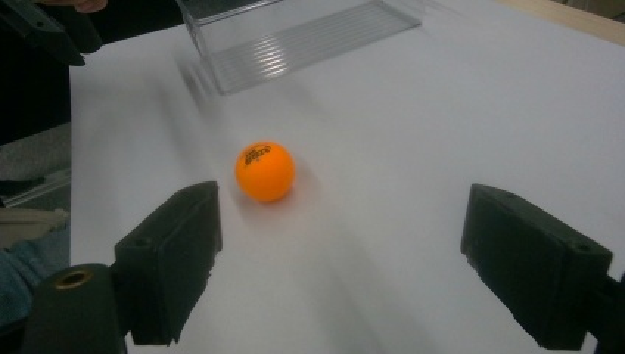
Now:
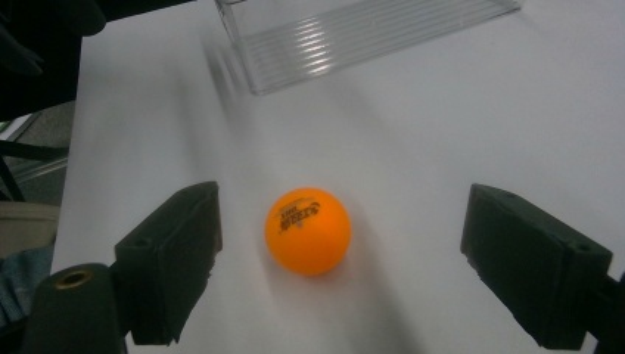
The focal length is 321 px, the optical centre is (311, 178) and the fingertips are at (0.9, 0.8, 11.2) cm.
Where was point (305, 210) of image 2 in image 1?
[261, 151]
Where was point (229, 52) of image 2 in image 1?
[199, 66]
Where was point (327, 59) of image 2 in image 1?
[278, 66]
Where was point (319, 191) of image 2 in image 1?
[274, 143]
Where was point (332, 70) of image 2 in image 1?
[282, 73]
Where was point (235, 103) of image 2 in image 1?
[207, 103]
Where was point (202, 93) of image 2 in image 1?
[180, 97]
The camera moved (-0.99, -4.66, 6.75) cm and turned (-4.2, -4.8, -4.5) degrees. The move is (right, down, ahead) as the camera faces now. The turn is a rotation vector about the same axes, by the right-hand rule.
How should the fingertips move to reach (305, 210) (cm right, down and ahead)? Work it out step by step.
In image 1: (261, 151)
Lens distortion: small
With the camera's turn undone = (261, 151) rotated by (4.2, 4.8, 4.5) degrees = (291, 125)
Parallax in y = 125 − 210 = -85 px
Pixels from centre = 125 − 178 = -53 px
Depth = (focal length × move down − pixels from centre × move ahead) / parallax = (321 × (-4.66) − (-53) × 6.75) / (-85) = (-1495.86 − (-357.75)) / (-85) = -1138.11 / (-85) = 13.4 cm
Right of the camera = (x − centre x) × depth / focal length = (305 − 311) × 13.4 / 321 = -0.3 cm
Down from the camera = (y − centre y) × depth / focal length = (210 − 178) × 13.4 / 321 = 1.3 cm
From the fingertips = (right, down, depth) − fingertips = (-0.3, 1.3, 13.4) − (0.9, 0.8, 11.2) = (-1.2, 0.5, 2.2) cm
Would closing now pinch that exact spot? no
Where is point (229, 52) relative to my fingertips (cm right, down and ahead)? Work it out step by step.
In image 1: (199, 66)
Lens distortion: small
With the camera's turn undone = (199, 66) rotated by (4.2, 4.8, 4.5) degrees = (236, 34)
Parallax in y = 34 − 52 = -18 px
Pixels from centre = 34 − 178 = -144 px
Depth = (focal length × move down − pixels from centre × move ahead) / parallax = (321 × (-4.66) − (-144) × 6.75) / (-18) = (-1495.86 − (-972)) / (-18) = -523.86 / (-18) = 29.1 cm
Right of the camera = (x − centre x) × depth / focal length = (229 − 311) × 29.1 / 321 = -7.4 cm
Down from the camera = (y − centre y) × depth / focal length = (52 − 178) × 29.1 / 321 = -11.4 cm
From the fingertips = (right, down, depth) − fingertips = (-7.4, -11.4, 29.1) − (0.9, 0.8, 11.2) = (-8.3, -12.2, 17.9) cm
Would closing now pinch that exact spot? no
